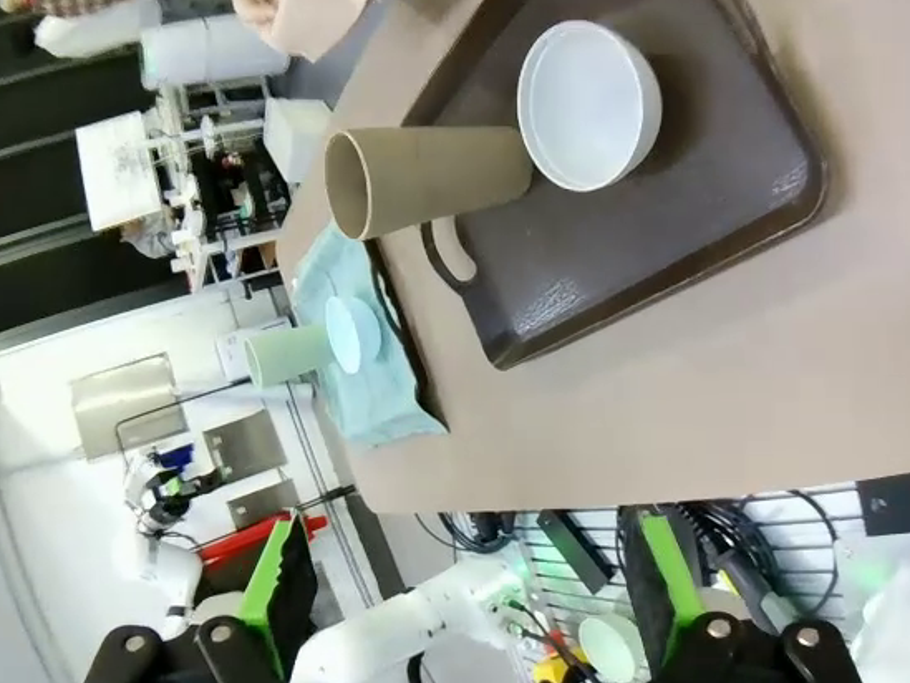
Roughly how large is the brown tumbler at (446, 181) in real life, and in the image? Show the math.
Actual span ~ 16.9 cm
Opposite edges: (325, 185), (531, 179)
Apparent span = sqrt((531 - 325)**2 + (185 - 179)**2) = 206 px
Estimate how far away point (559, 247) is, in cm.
53.4
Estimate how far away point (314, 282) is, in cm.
93.5
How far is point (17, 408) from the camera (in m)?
3.25
